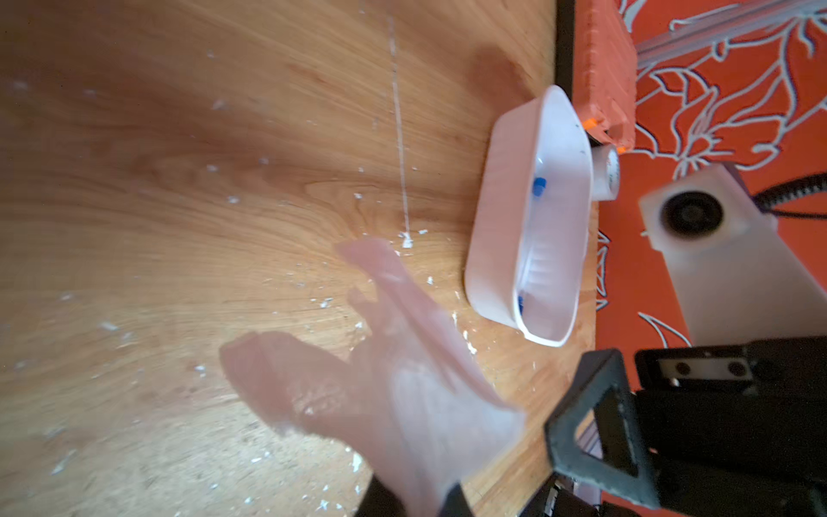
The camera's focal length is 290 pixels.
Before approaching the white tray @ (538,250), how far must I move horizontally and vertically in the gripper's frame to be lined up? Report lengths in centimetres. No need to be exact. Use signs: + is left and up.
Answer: -16, -9
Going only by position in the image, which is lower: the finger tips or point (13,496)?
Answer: point (13,496)
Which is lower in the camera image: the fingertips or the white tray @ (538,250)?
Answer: the fingertips
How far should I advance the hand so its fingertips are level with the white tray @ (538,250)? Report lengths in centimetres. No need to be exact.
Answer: 29
